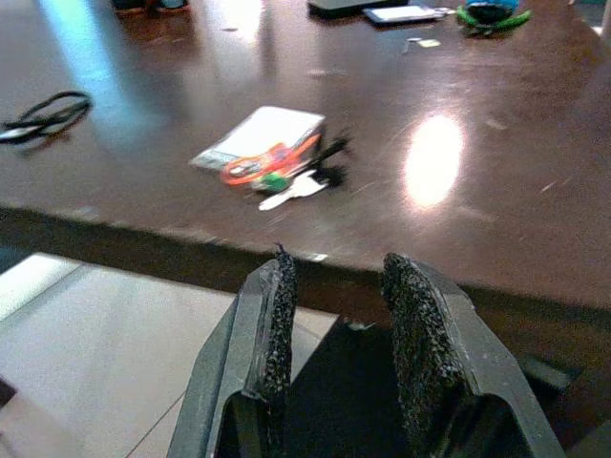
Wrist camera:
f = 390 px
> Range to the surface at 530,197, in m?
0.229 m
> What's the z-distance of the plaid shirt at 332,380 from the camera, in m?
no plaid shirt in view
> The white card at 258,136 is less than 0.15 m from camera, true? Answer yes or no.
no
